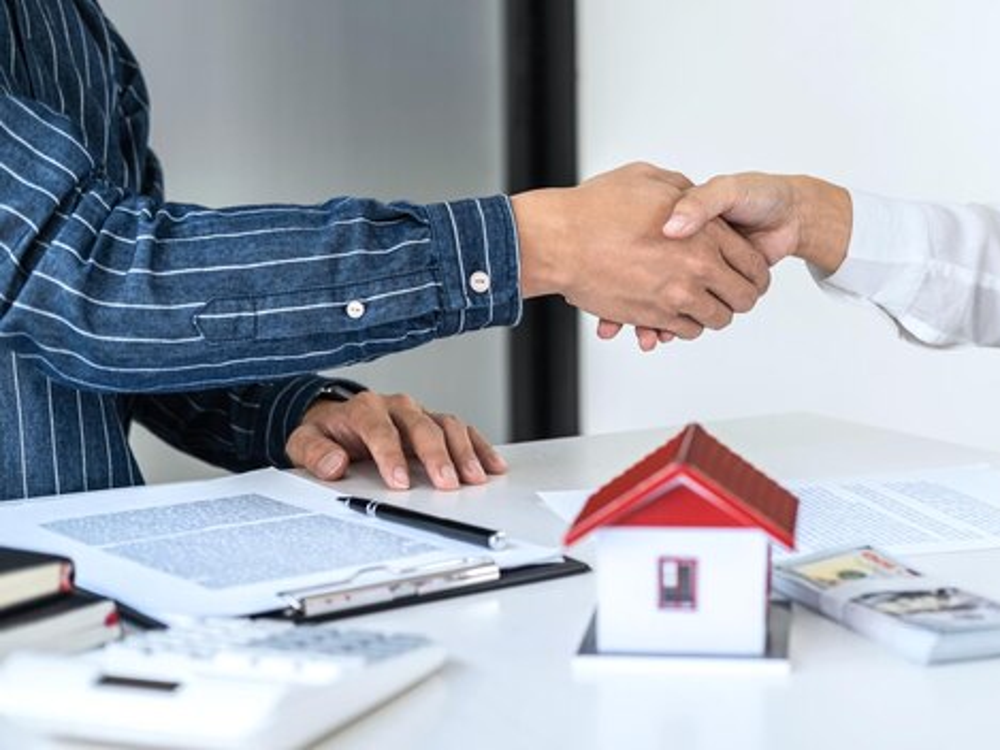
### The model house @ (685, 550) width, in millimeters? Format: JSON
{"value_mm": 97}

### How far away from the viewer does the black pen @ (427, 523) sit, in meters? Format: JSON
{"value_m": 1.291}

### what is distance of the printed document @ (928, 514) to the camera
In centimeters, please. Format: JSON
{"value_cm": 137.4}

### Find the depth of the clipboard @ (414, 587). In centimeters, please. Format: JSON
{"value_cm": 118.0}

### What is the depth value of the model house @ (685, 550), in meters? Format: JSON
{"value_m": 1.069}

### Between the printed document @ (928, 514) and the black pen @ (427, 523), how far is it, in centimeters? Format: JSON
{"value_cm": 28.7}

